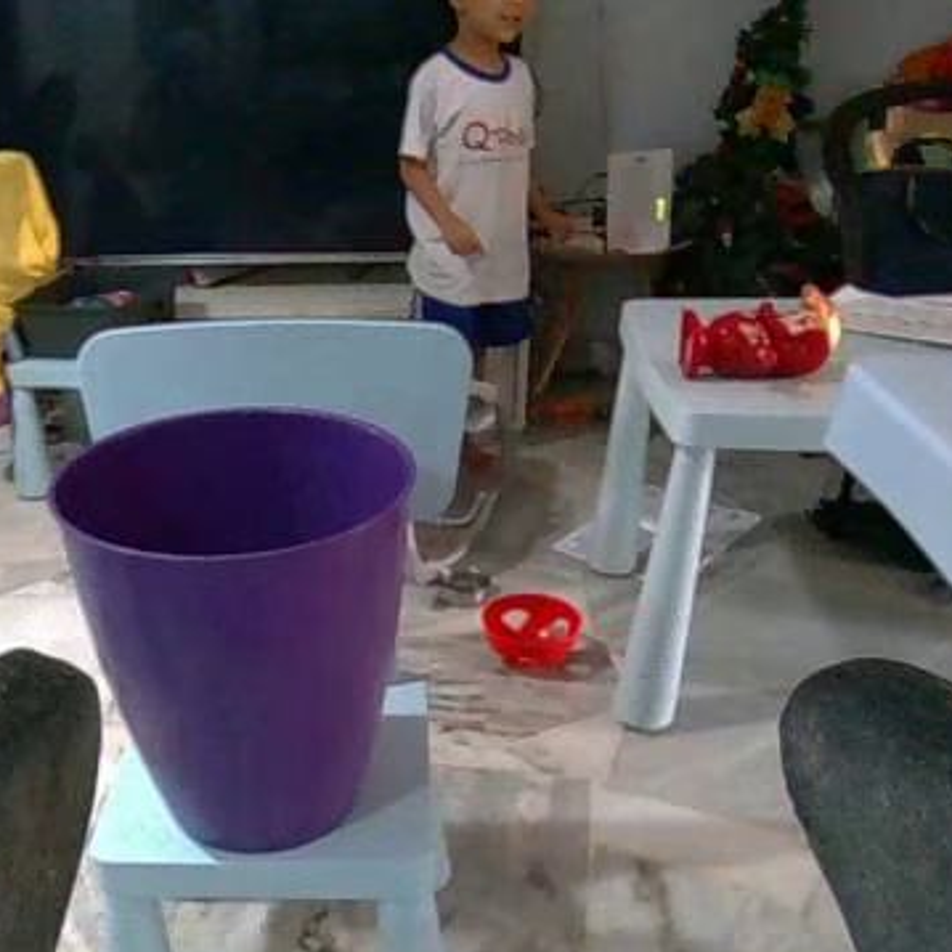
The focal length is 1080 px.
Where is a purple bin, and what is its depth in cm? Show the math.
Position in the image: (250, 510)
Opposite edges: (194, 835), (242, 408)
Size in the image = √((242 - 194)² + (835 - 408)²) = 430 px
Physical size ≈ 37.5 cm
Depth = focal length · physical size / size in the image = 1080 · 37.5 / 430 = 94.2 cm
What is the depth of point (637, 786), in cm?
142.5
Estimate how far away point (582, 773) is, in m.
1.457
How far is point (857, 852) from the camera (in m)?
0.091
